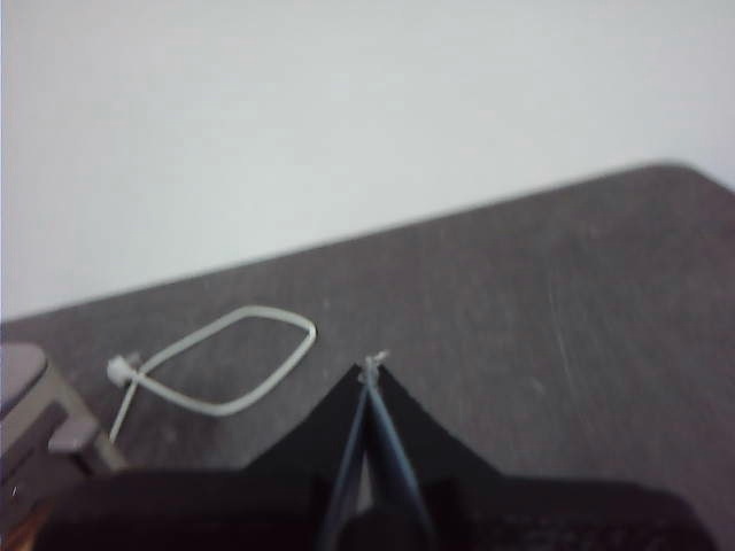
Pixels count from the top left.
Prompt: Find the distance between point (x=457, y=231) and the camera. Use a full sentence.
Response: The camera is separated from point (x=457, y=231) by 30.2in.

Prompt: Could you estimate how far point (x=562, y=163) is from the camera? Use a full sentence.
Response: In camera coordinates, point (x=562, y=163) has a depth of 30.9in.

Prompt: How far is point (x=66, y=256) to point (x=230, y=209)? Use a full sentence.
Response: The vector from point (x=66, y=256) to point (x=230, y=209) has a length of 11.4in.

